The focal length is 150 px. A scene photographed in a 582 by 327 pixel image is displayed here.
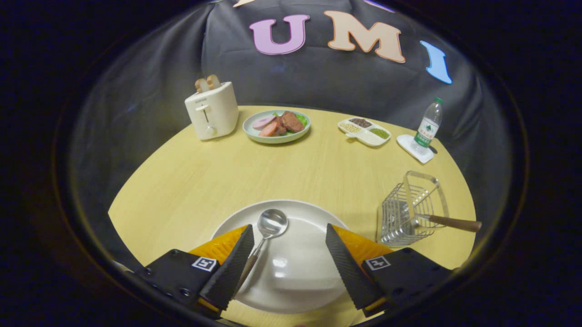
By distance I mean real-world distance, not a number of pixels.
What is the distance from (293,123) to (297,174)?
7.77 inches

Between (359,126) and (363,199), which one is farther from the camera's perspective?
(359,126)

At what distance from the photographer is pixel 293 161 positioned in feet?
1.133

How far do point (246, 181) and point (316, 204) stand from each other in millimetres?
151

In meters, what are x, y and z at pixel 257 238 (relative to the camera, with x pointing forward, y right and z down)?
(0.198, -0.056, 0.120)

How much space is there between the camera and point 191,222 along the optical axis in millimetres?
214

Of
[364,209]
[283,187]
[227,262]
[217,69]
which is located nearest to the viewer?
[227,262]

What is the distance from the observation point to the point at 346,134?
0.400m

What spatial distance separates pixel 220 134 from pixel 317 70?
0.483m

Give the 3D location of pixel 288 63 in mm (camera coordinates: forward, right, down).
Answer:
(487, -22, -523)

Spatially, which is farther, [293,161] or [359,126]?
[359,126]

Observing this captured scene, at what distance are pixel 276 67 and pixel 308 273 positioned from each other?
0.781m

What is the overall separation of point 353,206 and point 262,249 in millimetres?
176

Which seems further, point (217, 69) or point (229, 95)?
point (217, 69)

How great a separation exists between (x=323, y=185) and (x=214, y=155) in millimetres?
301

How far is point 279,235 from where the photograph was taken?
204mm

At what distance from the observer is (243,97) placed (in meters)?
0.675

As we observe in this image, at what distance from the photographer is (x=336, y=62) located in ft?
1.410

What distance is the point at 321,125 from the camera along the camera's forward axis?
1.569 feet

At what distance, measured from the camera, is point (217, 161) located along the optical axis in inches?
13.65

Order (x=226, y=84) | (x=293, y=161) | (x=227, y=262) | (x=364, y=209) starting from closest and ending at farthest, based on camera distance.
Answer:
(x=227, y=262) → (x=364, y=209) → (x=293, y=161) → (x=226, y=84)

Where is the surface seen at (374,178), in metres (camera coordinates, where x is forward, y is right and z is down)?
(0.298, 0.179, 0.024)

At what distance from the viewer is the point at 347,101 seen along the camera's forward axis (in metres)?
0.558
